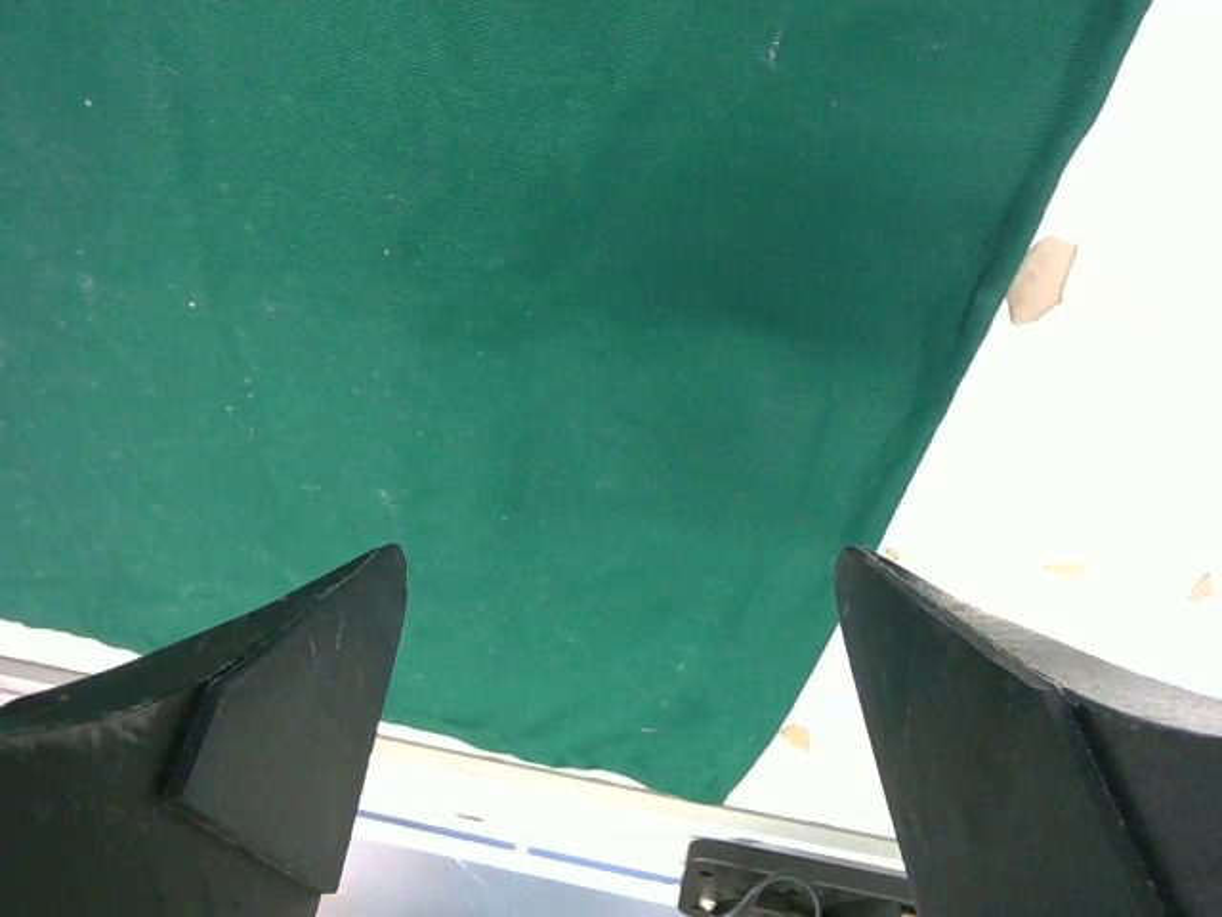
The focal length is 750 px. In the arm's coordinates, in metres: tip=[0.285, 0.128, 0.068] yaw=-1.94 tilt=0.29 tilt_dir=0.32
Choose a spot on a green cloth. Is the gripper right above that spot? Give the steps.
Green cloth: pixel (596, 304)
Spot straight below the gripper: (662, 410)
Error right in the image: about -0.015 m
Error up in the image: about 0.028 m
Image right, in the arm's axes = (cos(yaw), sin(yaw)) = (cos(-1.94), sin(-1.94)) = (-0.361, -0.933)
Image up, in the arm's axes = (-sin(yaw), cos(yaw)) = (0.933, -0.361)
Move = error right * image right + error up * image up = -0.015 * (-0.361, -0.933) + 0.028 * (0.933, -0.361) = (0.032, 0.004) m
New position = tip + move = (0.285, 0.128) + (0.032, 0.004) = (0.317, 0.132) m
Length of the move = sqrt(0.032^2 + 0.004^2) = 0.032 m
Lined up (within 0.02 m)? 0.032 >= 0.02, so no
